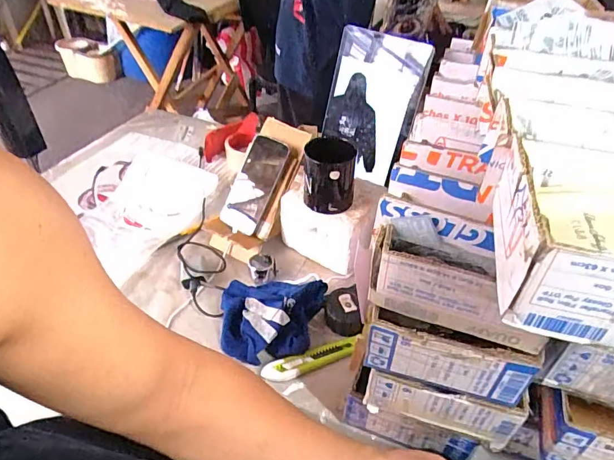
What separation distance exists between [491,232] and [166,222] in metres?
0.642

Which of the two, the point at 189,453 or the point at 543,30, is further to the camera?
the point at 543,30

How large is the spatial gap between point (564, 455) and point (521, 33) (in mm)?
470

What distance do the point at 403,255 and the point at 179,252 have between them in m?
0.514

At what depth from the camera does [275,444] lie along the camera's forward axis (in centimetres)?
38.7

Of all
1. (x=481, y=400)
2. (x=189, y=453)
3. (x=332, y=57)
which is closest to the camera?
(x=189, y=453)

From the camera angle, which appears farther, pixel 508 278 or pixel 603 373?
pixel 603 373

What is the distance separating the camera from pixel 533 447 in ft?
1.674

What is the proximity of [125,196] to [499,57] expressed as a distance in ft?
2.527

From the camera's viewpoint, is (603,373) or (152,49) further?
(152,49)

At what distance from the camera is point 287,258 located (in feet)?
2.662

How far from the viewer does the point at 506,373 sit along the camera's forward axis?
382 millimetres

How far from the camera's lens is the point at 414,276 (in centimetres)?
35.8

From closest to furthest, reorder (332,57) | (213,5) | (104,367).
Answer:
(104,367) < (332,57) < (213,5)

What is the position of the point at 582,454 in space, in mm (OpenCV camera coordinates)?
(273, 222, 426)

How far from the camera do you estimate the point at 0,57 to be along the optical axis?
94.8 centimetres

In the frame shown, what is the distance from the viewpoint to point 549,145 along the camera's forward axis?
339 mm

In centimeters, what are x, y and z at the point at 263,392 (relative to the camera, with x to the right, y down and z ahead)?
(-3.9, 14.6, 39.6)

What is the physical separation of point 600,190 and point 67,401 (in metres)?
0.413

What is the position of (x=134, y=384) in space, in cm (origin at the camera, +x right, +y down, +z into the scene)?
(-11.7, 10.5, 30.4)

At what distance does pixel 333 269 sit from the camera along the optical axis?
0.775m

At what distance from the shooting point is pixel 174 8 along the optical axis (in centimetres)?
207.7

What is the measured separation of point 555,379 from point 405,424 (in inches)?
6.83
